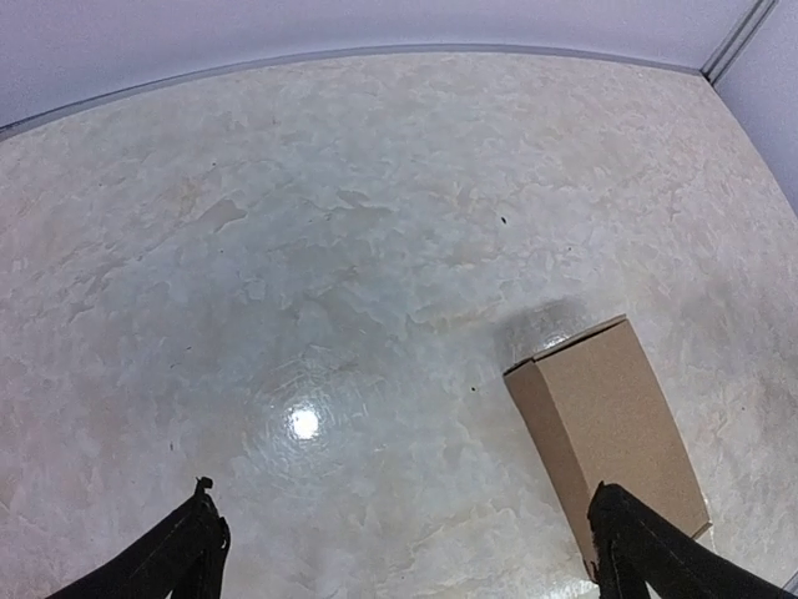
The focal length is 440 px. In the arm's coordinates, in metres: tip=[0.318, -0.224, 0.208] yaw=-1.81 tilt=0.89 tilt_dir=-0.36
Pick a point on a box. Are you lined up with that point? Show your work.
Box: pixel (589, 398)
Spot straight below the gripper: (362, 498)
Gap right in the image ≈ 0.145 m
Gap up in the image ≈ 0.056 m
Image right, in the arm's axes = (cos(yaw), sin(yaw)) = (cos(-1.81), sin(-1.81)) = (-0.237, -0.972)
Image up, in the arm's axes = (-sin(yaw), cos(yaw)) = (0.972, -0.237)
Move = gap right · image right + gap up · image up = 0.145 · (-0.237, -0.972) + 0.056 · (0.972, -0.237) = (0.020, -0.154) m
New position = tip + move = (0.318, -0.224) + (0.020, -0.154) = (0.338, -0.378) m
Distance to move = √(0.020² + (-0.154)²) = 0.155 m
Lined up (within 0.02 m)? 0.155 ≥ 0.02, so no
